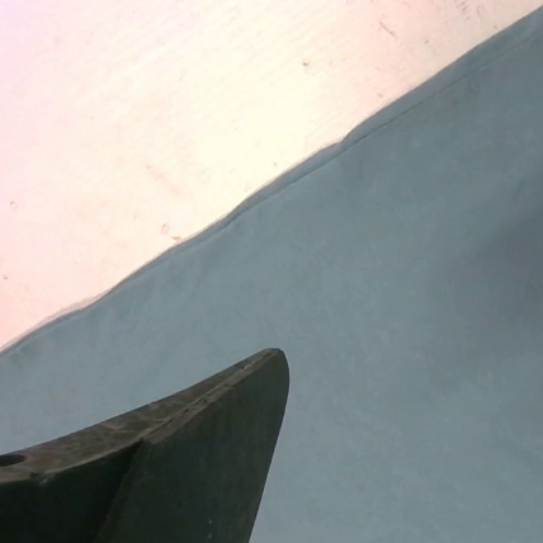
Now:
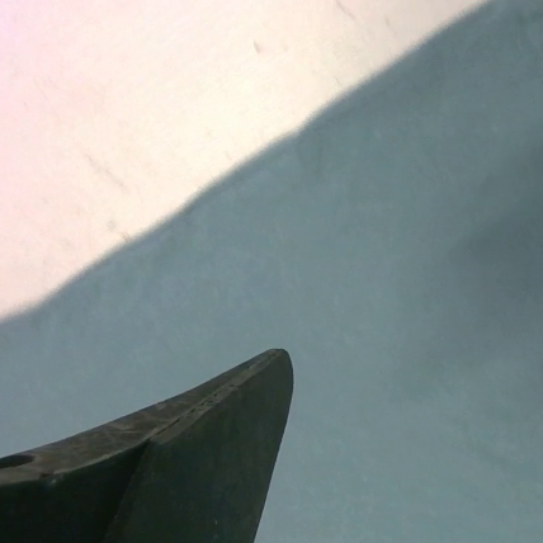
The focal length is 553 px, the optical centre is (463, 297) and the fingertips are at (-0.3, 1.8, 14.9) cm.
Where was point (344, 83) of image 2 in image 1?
[386, 97]
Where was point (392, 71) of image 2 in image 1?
[431, 85]
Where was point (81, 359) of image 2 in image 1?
[132, 353]
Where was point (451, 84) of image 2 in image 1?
[485, 97]
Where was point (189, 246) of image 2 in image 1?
[236, 248]
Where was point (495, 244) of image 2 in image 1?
[524, 246]
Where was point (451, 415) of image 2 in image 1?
[479, 410]
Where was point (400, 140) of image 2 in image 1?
[437, 149]
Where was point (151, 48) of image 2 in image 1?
[209, 65]
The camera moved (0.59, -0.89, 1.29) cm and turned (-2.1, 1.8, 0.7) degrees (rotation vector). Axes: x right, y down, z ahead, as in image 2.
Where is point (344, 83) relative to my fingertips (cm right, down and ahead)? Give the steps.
Same point in image 1: (386, 97)
Lens distortion: small
Corrected for the turn = (386, 97) rotated by (2.1, -1.8, -0.7) degrees = (364, 74)
Shift in x = 364 - 344 = 20 px
Pixels from centre = 364 - 463 = -99 px
Depth = (focal length · move right - pixels from centre · move ahead) / shift = (553 · 0.59 - (-99) · 1.29) / 20 = (326.27 - (-127.71)) / 20 = 453.98 / 20 = 22.7 cm
Right of the camera = (x - centre x) · depth / focal length = (344 - 463) · 22.7 / 553 = -4.9 cm
Down from the camera = (y - centre y) · depth / focal length = (83 - 297) · 22.7 / 553 = -8.8 cm
Offset = (right, down, depth) - fingertips = (-4.9, -8.8, 22.7) - (-0.3, 1.8, 14.9) = (-4.6, -10.6, 7.8) cm
Would closing now pinch that exact spot? no
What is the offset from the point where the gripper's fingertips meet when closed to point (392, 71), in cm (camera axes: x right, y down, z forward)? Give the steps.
Same point in image 1: (431, 85)
Lens distortion: small
Corrected for the turn = (431, 85) rotated by (2.1, -1.8, -0.7) degrees = (410, 61)
Shift in x = 410 - 392 = 18 px
Pixels from centre = 410 - 463 = -53 px
Depth = (focal length · move right - pixels from centre · move ahead) / shift = (553 · 0.59 - (-53) · 1.29) / 18 = (326.27 - (-68.37)) / 18 = 394.64 / 18 = 21.9 cm
Right of the camera = (x - centre x) · depth / focal length = (392 - 463) · 21.9 / 553 = -2.8 cm
Down from the camera = (y - centre y) · depth / focal length = (71 - 297) · 21.9 / 553 = -9.0 cm
Offset = (right, down, depth) - fingertips = (-2.8, -9.0, 21.9) - (-0.3, 1.8, 14.9) = (-2.5, -10.8, 7.0) cm
Would closing now pinch that exact spot? no
